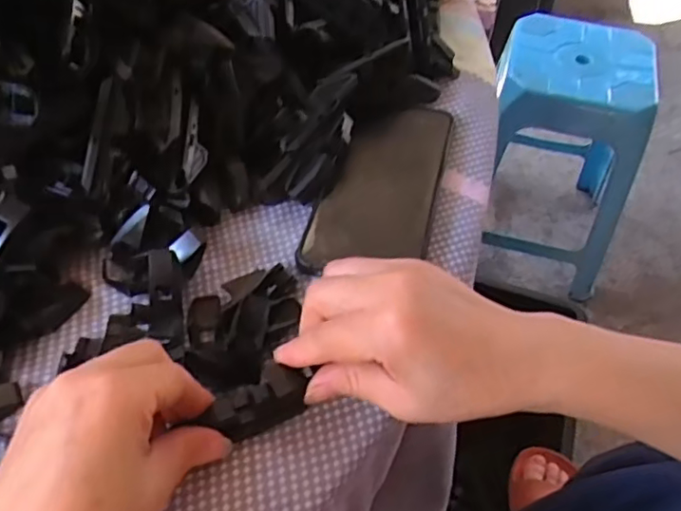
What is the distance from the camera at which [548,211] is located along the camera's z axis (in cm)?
120.8

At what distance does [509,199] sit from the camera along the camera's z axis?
1.232 m

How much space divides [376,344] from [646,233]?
102.7cm

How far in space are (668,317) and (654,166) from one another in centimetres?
30.6

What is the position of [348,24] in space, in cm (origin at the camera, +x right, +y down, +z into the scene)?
(0.5, -16.0, 41.6)

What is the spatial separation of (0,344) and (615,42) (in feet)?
2.944

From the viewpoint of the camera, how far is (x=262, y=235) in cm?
37.9

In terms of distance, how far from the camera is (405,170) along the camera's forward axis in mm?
394

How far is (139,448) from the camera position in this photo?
0.768ft

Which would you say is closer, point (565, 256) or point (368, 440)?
point (368, 440)

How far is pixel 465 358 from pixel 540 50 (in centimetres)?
79.6

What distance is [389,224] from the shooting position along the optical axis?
0.369 metres

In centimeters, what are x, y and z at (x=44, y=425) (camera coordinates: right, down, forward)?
(-11.3, 6.5, 22.9)

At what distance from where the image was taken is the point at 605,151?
1.098 meters

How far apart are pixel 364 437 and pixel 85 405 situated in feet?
0.467

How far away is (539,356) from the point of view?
10.37 inches

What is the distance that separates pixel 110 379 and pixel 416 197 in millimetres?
219

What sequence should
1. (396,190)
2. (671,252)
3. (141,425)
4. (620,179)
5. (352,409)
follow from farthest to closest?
(671,252), (620,179), (396,190), (352,409), (141,425)

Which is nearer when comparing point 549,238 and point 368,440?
point 368,440

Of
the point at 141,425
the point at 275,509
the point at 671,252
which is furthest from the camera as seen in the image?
the point at 671,252

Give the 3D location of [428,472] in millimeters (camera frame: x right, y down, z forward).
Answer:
(72, 178, 493)

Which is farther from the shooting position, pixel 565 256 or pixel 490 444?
pixel 565 256

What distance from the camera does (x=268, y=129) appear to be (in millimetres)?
397
